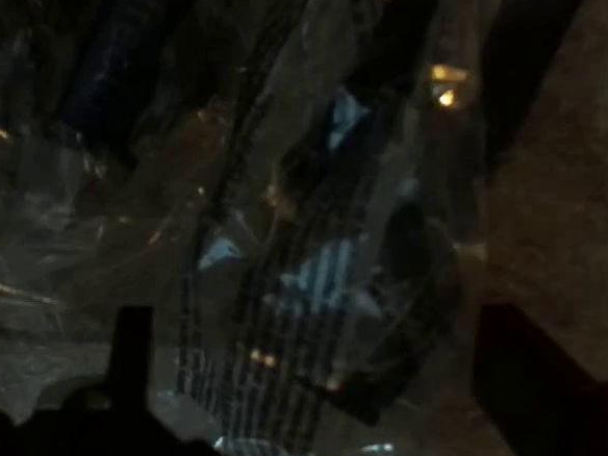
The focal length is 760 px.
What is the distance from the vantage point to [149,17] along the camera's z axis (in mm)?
150

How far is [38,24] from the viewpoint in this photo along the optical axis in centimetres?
15.3

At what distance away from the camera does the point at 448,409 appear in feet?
0.626

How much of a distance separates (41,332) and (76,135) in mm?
47

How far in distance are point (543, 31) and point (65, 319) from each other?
123 mm

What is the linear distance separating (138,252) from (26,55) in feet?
0.158

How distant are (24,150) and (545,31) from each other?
116 millimetres

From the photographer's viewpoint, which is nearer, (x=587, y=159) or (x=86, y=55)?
(x=86, y=55)

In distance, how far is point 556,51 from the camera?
0.181m

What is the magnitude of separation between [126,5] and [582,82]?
10.2cm

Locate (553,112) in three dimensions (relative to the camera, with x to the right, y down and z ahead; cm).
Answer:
(5.5, -2.6, 18.4)

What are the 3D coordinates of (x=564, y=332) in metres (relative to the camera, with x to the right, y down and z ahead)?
(0.059, 0.024, 0.188)

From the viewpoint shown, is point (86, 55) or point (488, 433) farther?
point (488, 433)

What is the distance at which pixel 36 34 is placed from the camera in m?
0.153

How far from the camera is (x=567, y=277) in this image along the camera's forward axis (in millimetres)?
187

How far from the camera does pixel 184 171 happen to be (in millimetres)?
167

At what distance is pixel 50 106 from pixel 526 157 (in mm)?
108

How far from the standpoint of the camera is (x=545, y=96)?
184mm

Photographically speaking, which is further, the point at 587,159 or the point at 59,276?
the point at 587,159

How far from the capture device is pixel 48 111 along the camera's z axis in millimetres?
155

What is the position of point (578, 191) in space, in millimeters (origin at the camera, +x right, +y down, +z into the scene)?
(61, -8, 185)
